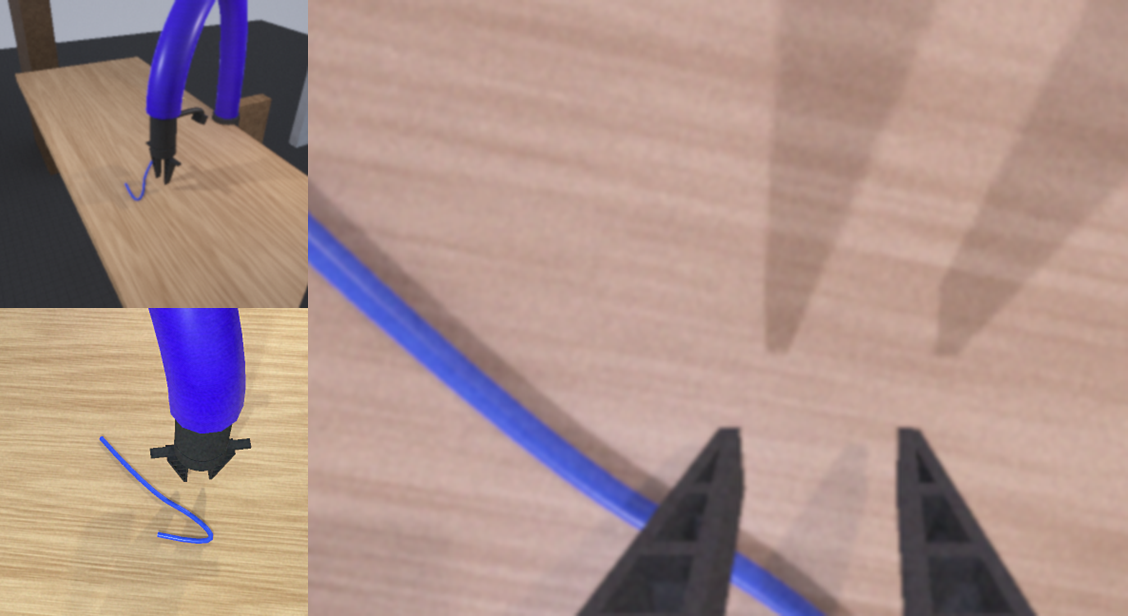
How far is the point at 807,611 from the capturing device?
19.0cm

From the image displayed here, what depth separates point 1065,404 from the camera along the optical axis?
163 mm

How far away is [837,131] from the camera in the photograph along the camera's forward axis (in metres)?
0.147

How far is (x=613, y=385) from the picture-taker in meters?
0.176

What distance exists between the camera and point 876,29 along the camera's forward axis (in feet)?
0.456

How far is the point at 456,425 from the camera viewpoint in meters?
0.186

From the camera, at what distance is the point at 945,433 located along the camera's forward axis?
17.0 cm
